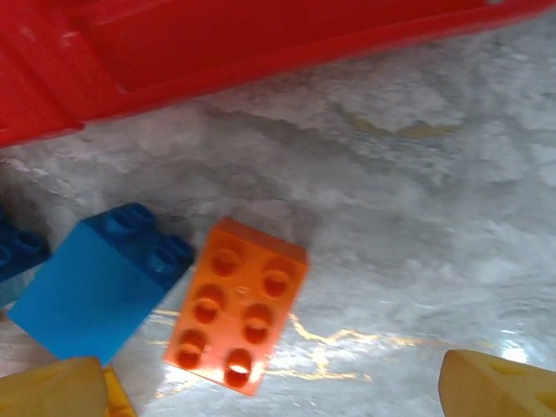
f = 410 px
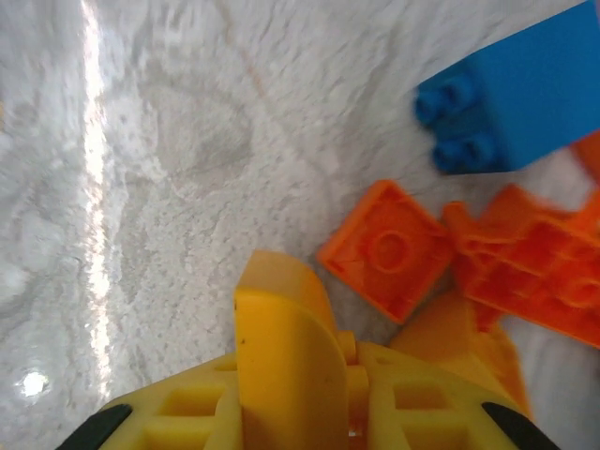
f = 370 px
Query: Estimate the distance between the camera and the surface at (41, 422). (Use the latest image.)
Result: About 109 mm
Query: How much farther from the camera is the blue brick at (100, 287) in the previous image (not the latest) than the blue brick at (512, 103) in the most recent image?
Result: 21 mm
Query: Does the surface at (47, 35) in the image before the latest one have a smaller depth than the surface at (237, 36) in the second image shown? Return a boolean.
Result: True
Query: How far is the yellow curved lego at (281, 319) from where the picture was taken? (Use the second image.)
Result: About 61 mm
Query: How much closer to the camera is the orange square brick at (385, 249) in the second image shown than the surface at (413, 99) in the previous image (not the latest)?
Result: 20 mm
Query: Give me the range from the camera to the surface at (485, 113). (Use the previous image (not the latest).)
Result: About 130 mm
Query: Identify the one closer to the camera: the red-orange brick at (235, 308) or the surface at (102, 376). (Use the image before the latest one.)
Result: The surface at (102, 376)
